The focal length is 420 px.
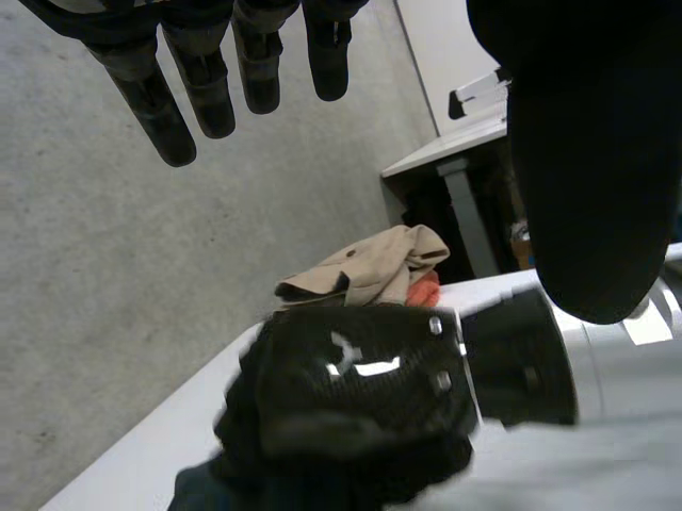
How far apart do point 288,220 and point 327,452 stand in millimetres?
997

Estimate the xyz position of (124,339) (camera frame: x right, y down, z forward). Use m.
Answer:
(-0.360, 0.132, 0.686)

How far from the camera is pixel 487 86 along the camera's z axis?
69.74 inches

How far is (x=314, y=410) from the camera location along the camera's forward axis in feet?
0.55

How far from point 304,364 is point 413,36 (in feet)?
8.43

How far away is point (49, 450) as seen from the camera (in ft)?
1.86

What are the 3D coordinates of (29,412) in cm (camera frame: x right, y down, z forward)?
(-42.0, 20.6, 55.6)

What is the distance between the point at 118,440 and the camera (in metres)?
0.65

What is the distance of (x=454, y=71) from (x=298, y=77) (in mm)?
1334

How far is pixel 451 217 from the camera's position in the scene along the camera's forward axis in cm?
181.2

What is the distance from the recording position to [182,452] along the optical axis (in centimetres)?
53.2

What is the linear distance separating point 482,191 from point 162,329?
133.5cm

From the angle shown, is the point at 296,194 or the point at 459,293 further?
the point at 296,194

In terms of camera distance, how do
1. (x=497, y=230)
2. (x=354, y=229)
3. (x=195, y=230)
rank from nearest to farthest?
(x=195, y=230) < (x=354, y=229) < (x=497, y=230)

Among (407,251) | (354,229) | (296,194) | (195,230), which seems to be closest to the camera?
(407,251)

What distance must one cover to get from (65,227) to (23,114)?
17.8 centimetres

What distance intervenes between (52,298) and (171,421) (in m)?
0.25

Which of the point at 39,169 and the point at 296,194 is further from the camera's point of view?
the point at 296,194

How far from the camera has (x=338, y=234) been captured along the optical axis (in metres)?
1.35

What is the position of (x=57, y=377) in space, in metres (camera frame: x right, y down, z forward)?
(-0.408, 0.169, 0.593)

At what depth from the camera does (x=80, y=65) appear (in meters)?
0.72

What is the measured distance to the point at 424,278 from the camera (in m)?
0.66

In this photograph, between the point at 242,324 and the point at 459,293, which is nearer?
the point at 459,293
